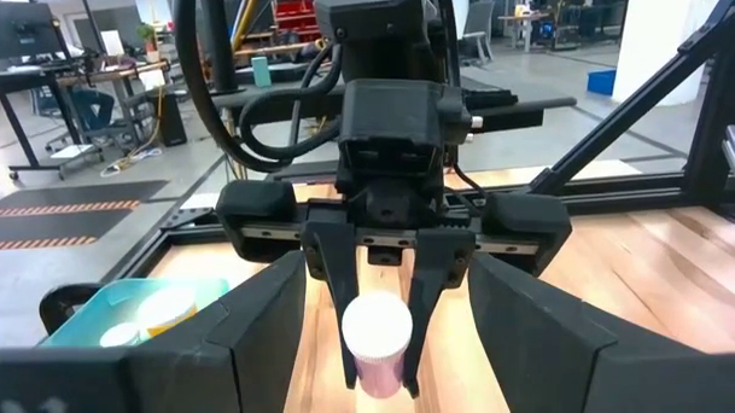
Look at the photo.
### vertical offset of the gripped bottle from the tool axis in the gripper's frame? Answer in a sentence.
Relative to where the jaws point in the wrist view, the gripped bottle is 0.041 metres down.

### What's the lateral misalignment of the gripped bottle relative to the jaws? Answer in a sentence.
I need to move sideways to line up with the gripped bottle, and the move is 0.001 metres to the left.

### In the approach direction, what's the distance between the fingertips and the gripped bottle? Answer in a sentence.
The forward offset of the gripped bottle from the gripper's fingertips along the gripper's axis is 0.019 metres.

